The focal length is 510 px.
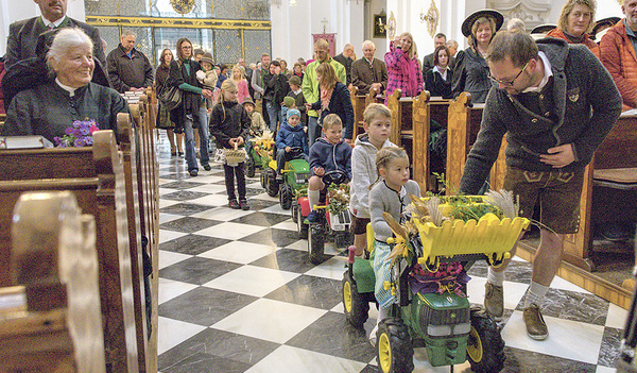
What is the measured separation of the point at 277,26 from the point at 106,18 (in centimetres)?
592

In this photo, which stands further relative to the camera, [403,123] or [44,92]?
[403,123]

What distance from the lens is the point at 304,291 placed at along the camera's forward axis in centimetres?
312

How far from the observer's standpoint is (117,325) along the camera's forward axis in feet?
4.44

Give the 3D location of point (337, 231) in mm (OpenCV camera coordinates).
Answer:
(140, 336, 3842)

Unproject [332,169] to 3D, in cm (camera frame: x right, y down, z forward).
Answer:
(11, -13, 404)

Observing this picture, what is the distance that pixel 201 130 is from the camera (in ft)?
24.3

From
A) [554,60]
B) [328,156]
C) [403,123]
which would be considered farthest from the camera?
[403,123]

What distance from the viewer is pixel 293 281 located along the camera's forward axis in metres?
3.30

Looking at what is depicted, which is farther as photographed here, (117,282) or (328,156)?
(328,156)

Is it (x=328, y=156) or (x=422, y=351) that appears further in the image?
(x=328, y=156)

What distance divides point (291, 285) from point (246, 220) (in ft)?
5.79

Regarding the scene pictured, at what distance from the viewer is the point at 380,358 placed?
2.13m

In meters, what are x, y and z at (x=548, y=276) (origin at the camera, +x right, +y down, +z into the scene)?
(1.15, 0.45, 2.55)

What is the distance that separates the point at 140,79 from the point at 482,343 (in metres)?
6.36

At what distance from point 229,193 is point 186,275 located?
1.99 meters

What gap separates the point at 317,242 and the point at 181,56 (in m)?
4.40

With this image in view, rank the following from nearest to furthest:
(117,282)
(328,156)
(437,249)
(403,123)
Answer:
(117,282)
(437,249)
(328,156)
(403,123)

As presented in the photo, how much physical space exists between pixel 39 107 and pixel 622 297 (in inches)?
130

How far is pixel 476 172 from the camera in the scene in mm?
2502

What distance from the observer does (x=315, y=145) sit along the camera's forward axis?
4.08 m

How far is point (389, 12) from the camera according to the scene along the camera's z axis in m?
11.7

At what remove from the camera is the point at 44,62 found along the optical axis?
105 inches
